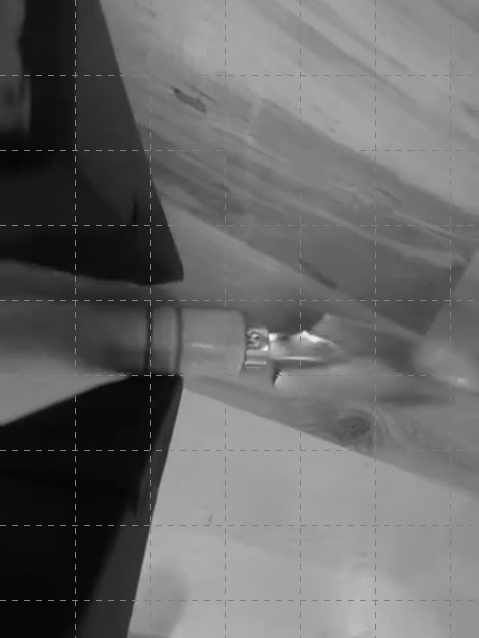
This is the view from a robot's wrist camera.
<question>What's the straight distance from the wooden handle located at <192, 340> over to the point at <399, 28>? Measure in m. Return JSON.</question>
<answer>{"estimate_m": 0.084}</answer>
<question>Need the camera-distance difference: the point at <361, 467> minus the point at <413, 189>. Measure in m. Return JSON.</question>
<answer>{"estimate_m": 0.026}</answer>
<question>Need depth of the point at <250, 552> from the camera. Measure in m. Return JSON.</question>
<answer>{"estimate_m": 0.134}</answer>
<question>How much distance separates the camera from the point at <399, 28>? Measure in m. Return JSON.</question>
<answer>{"estimate_m": 0.092}</answer>
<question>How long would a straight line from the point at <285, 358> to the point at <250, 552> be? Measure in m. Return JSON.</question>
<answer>{"estimate_m": 0.071}</answer>
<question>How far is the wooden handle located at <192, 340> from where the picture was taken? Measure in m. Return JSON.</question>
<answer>{"estimate_m": 0.094}</answer>
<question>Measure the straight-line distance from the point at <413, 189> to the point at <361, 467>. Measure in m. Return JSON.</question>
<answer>{"estimate_m": 0.081}</answer>
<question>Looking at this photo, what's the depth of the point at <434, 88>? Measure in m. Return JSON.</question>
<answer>{"estimate_m": 0.098}</answer>
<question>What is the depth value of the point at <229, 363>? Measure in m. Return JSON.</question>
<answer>{"estimate_m": 0.097}</answer>
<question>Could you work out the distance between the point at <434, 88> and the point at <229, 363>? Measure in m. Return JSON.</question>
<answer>{"estimate_m": 0.080}</answer>
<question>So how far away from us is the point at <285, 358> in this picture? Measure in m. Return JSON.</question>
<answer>{"estimate_m": 0.098}</answer>
